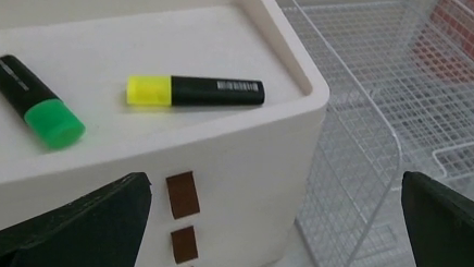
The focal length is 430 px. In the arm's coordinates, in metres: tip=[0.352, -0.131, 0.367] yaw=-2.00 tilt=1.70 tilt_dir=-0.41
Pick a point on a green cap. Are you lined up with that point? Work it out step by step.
Green cap: pixel (50, 118)
Spot straight below the gripper: below the image
Error right in the image ≈ -0.141 m
Error up in the image ≈ 0.116 m
Image right, in the arm's axes = (cos(yaw), sin(yaw)) = (cos(-2.00), sin(-2.00)) = (-0.416, -0.909)
Image up, in the arm's axes = (-sin(yaw), cos(yaw)) = (0.909, -0.416)
Move = error right · image right + error up · image up = -0.141 · (-0.416, -0.909) + 0.116 · (0.909, -0.416) = (0.164, 0.080) m
New position = tip + move = (0.352, -0.131) + (0.164, 0.080) = (0.516, -0.051) m
Distance to move = √(0.164² + 0.080²) = 0.182 m
Lined up (within 0.02 m)? 0.182 ≥ 0.02, so no
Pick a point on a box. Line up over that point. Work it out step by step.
Box: pixel (94, 29)
Spot straight below the gripper: below the image
Error right in the image ≈ -0.154 m
Error up in the image ≈ 0.243 m
Image right, in the arm's axes = (cos(yaw), sin(yaw)) = (cos(-2.00), sin(-2.00)) = (-0.416, -0.909)
Image up, in the arm's axes = (-sin(yaw), cos(yaw)) = (0.909, -0.416)
Move = error right · image right + error up · image up = -0.154 · (-0.416, -0.909) + 0.243 · (0.909, -0.416) = (0.285, 0.039) m
New position = tip + move = (0.352, -0.131) + (0.285, 0.039) = (0.637, -0.092) m
Distance to move = √(0.285² + 0.039²) = 0.288 m
Lined up already (within 0.02 m)? 0.288 ≥ 0.02, so no
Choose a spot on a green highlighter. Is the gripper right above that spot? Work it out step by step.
Green highlighter: pixel (33, 100)
Spot straight below the gripper: below the image
Error right in the image ≈ -0.157 m
Error up in the image ≈ 0.130 m
Image right, in the arm's axes = (cos(yaw), sin(yaw)) = (cos(-2.00), sin(-2.00)) = (-0.416, -0.909)
Image up, in the arm's axes = (-sin(yaw), cos(yaw)) = (0.909, -0.416)
Move = error right · image right + error up · image up = -0.157 · (-0.416, -0.909) + 0.130 · (0.909, -0.416) = (0.183, 0.089) m
New position = tip + move = (0.352, -0.131) + (0.183, 0.089) = (0.535, -0.042) m
Distance to move = √(0.183² + 0.089²) = 0.203 m
Lined up (within 0.02 m)? 0.203 ≥ 0.02, so no
